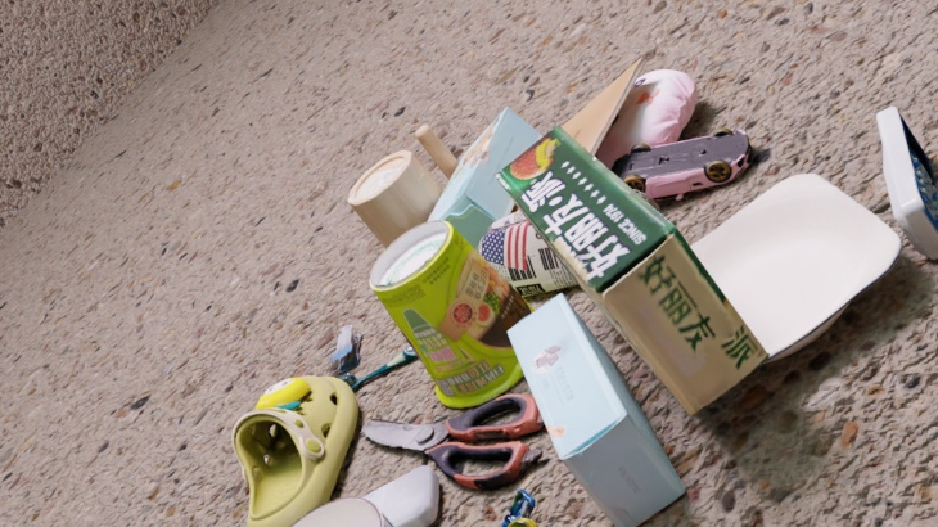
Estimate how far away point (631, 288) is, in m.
0.752
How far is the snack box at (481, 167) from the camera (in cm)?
112.1
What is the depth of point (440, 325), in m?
0.886
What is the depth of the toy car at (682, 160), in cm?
97.9
